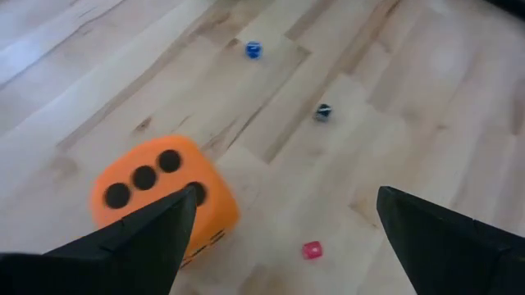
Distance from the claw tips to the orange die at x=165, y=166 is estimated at 10.1 centimetres.
